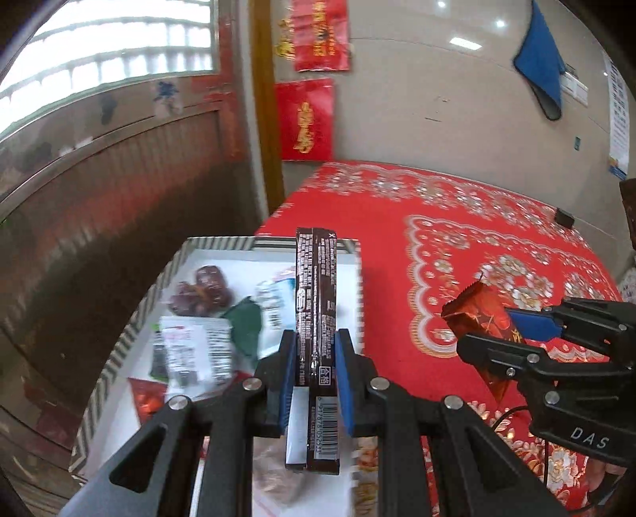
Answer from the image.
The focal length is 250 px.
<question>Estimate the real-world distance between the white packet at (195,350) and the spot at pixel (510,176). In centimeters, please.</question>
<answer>Approx. 87.4 cm</answer>
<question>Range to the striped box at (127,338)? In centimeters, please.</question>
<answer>Approx. 18.4 cm</answer>
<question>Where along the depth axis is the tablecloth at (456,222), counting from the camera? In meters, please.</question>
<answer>Approx. 0.383 m</answer>
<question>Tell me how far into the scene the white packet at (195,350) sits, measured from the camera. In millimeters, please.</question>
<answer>Approx. 167 mm</answer>
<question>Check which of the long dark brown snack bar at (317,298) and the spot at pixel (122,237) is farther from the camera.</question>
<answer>The spot at pixel (122,237)</answer>
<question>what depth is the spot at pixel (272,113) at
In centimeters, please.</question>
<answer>Approx. 60.0 cm</answer>
